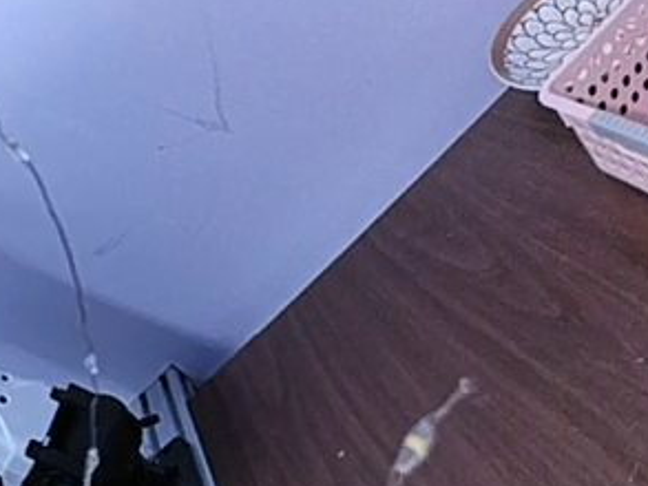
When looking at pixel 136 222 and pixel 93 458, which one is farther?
pixel 136 222

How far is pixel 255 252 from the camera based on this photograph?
73.3 centimetres

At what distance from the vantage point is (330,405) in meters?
0.559

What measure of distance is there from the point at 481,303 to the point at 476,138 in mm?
206

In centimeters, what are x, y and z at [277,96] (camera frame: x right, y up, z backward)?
(-4.1, 13.6, -68.9)

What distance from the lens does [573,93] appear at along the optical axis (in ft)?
1.664

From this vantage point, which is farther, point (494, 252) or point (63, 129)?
point (63, 129)

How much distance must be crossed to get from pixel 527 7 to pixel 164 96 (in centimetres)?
36.2

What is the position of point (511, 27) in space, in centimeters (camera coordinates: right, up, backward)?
(18.6, 20.8, -69.7)

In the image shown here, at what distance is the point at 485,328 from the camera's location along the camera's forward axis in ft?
1.674

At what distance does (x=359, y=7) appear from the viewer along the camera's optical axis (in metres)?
0.687

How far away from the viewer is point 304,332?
643 millimetres

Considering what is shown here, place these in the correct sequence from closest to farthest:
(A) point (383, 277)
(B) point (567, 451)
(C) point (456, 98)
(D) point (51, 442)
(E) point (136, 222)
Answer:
(B) point (567, 451) → (D) point (51, 442) → (A) point (383, 277) → (E) point (136, 222) → (C) point (456, 98)

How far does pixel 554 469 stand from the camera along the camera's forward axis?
39.7 cm

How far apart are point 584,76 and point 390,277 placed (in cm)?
22.8

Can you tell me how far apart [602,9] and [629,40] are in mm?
171

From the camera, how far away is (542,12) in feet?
2.273

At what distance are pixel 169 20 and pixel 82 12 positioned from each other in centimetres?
7.6

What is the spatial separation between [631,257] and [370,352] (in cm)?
21.2

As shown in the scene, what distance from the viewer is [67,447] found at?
0.469m

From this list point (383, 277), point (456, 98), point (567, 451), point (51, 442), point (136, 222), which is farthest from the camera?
point (456, 98)

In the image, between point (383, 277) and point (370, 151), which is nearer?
point (383, 277)

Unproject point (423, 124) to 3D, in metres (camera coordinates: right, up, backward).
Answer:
(0.102, 0.119, -0.751)
